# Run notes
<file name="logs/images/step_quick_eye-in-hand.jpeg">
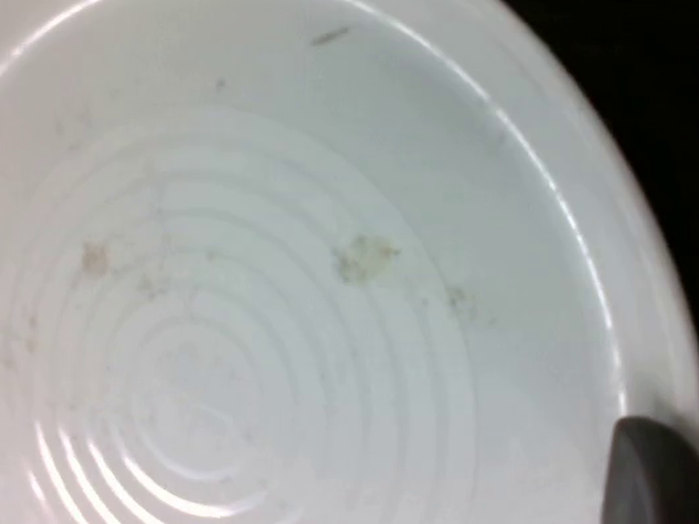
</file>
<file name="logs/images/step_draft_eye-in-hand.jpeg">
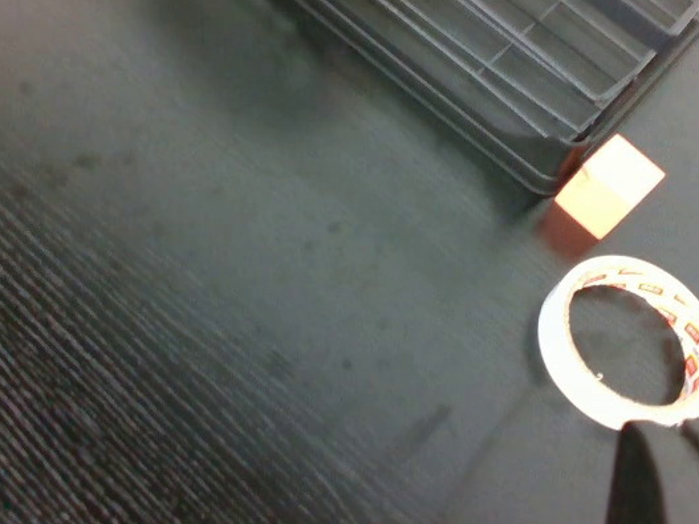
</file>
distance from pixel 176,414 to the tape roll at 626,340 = 25 cm
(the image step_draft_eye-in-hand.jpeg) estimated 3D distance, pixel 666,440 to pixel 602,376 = 34 cm
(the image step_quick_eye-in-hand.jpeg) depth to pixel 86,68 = 17 cm
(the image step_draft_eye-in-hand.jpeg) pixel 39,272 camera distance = 38 cm
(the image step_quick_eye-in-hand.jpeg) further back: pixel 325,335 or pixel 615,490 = Pixel 325,335
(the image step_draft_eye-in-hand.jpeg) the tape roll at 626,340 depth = 45 cm
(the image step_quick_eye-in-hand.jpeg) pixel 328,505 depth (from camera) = 15 cm
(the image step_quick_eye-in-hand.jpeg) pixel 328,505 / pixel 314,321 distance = 4 cm
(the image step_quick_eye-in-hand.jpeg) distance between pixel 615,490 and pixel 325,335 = 6 cm
